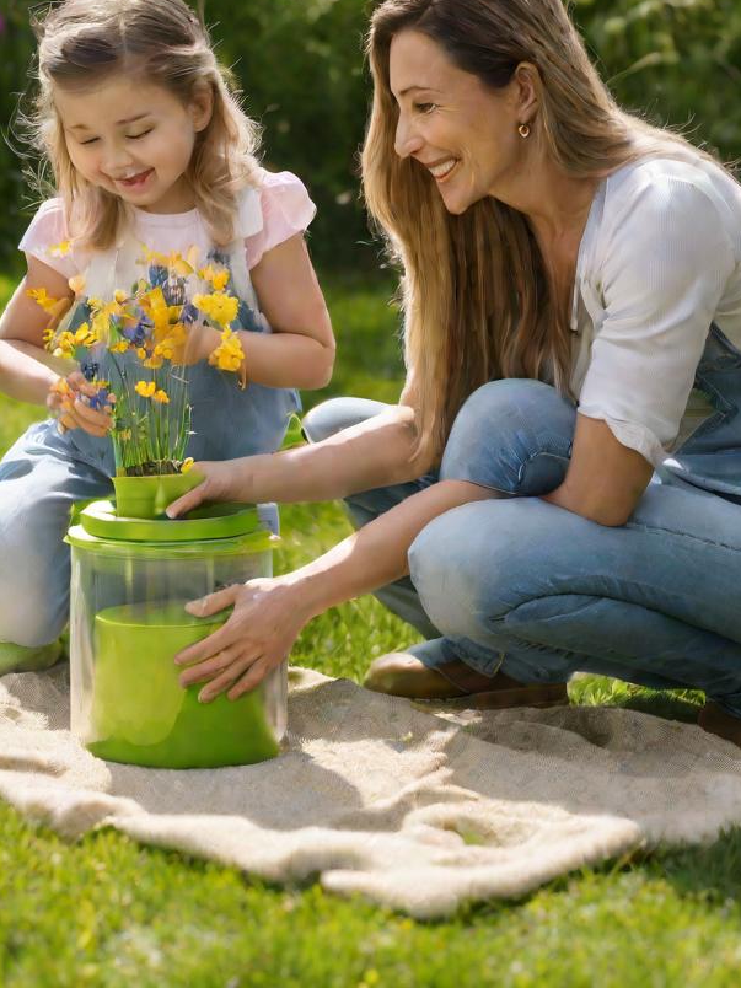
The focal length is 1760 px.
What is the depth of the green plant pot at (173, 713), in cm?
270.5
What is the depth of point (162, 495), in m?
2.723
